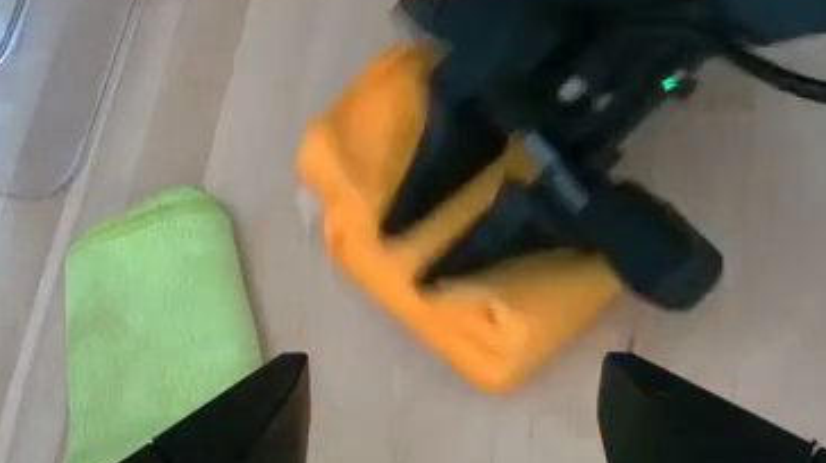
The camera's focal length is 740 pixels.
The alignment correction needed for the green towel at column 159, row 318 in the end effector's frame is 12.8 centimeters to the left and 9.7 centimeters down.
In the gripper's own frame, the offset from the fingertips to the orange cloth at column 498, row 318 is 3.8 centimeters to the right, 7.2 centimeters down and 19.7 centimeters forward.
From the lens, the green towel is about 38.2 centimeters away.
